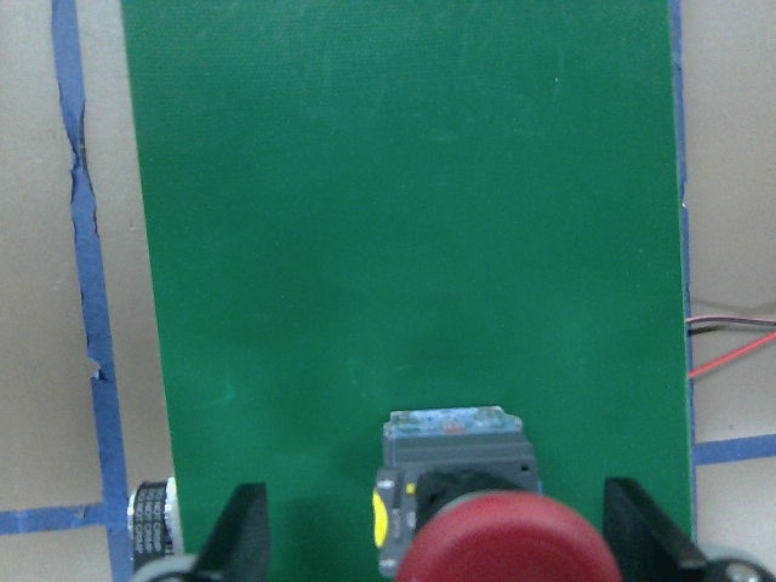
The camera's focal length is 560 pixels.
How far should you strafe to line up with the red button at (508, 549)? Use cm. Digits only. Count right as positive. Answer: 1.2
Looking at the wrist feed, should the fingers be moved up or down to point at the green conveyor belt at (400, 243)? Answer: up
Could you estimate how far the green conveyor belt at (400, 243) is from the camera? Use cm. Digits only. Answer: 15.6
Give me the side offset to the green conveyor belt at (400, 243), measured from the fingertips. Use cm. Digits only. Count right as positive. Answer: -0.9
